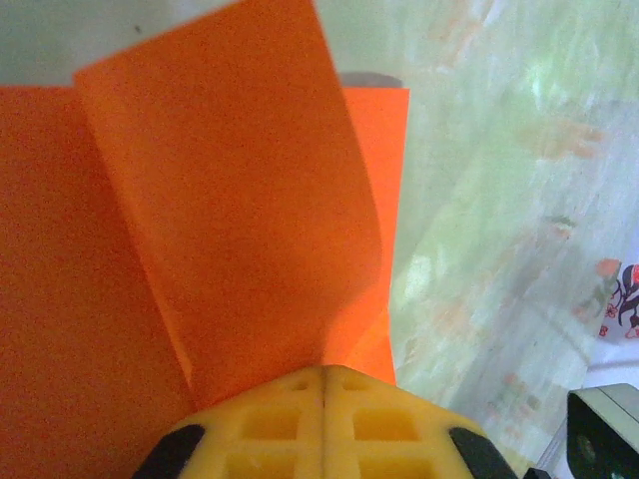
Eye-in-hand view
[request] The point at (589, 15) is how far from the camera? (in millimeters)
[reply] 165 mm.
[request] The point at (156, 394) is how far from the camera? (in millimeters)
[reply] 64 mm.
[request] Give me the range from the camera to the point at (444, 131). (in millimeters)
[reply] 106 mm.
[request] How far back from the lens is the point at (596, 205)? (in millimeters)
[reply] 285 mm.
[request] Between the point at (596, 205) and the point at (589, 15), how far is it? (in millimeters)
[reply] 165 mm.
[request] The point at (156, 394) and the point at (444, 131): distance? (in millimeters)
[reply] 92 mm.
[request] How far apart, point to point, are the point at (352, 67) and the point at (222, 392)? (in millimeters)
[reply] 67 mm.
